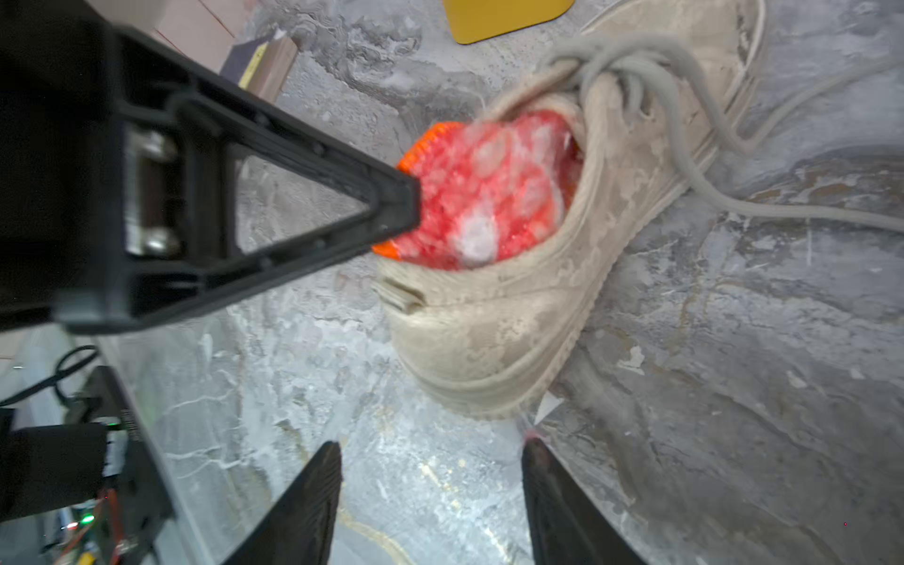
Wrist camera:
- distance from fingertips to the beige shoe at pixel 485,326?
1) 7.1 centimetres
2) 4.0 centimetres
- 2
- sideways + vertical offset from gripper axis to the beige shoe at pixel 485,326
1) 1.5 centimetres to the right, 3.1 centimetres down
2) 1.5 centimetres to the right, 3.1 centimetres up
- 2
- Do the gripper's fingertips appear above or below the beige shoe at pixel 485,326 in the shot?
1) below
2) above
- 1
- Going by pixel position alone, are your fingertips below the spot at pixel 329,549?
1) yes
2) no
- 2
